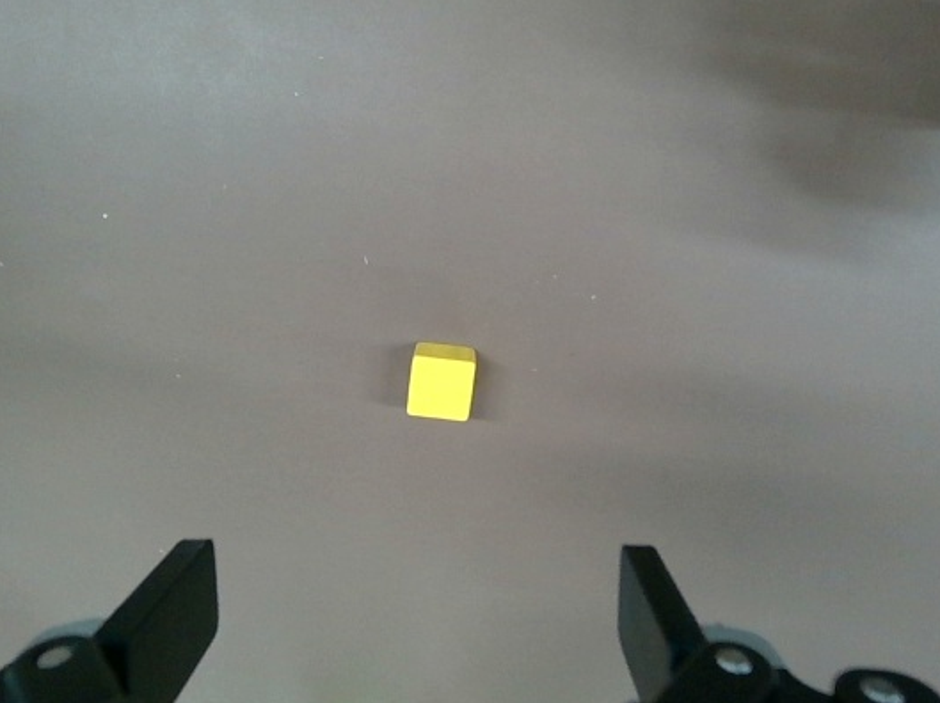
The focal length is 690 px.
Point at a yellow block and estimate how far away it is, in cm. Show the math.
Location: (443, 370)
Endpoints: (412, 378), (473, 385)
Size in pixels = √((473 − 412)² + (385 − 378)²) = 61 px
Real size ≈ 4.8 cm
Distance = focal length × real size / size in pixels = 690 × 4.8 / 61 = 54.3 cm
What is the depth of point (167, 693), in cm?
12.7
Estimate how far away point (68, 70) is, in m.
0.549
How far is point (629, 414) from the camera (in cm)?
59.3
